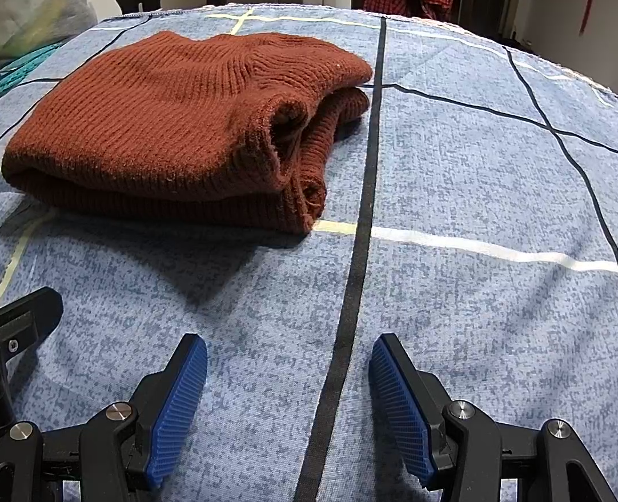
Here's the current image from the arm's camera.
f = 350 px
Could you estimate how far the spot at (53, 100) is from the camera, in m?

0.146

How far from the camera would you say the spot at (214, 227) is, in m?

0.152

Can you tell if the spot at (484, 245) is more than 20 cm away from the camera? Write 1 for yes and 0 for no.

0

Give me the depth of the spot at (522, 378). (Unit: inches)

4.4

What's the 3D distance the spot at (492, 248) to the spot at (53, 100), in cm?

24.4

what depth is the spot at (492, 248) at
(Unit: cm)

15.3

